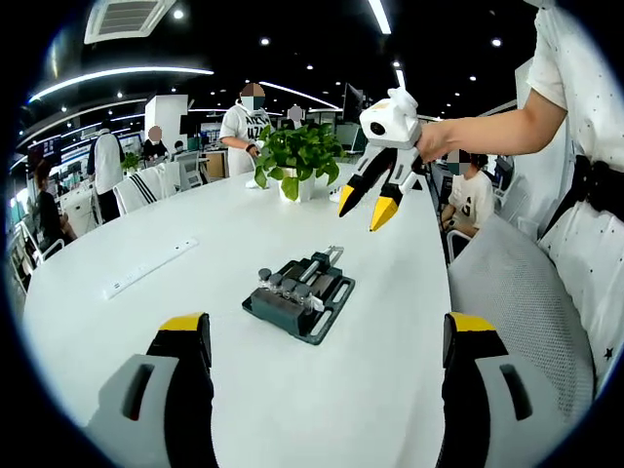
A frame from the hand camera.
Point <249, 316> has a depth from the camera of 0.278 m.
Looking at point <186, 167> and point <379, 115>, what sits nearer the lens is point <379, 115>.
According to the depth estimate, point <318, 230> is 0.555 m from the camera.
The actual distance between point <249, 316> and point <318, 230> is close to 0.322 m.
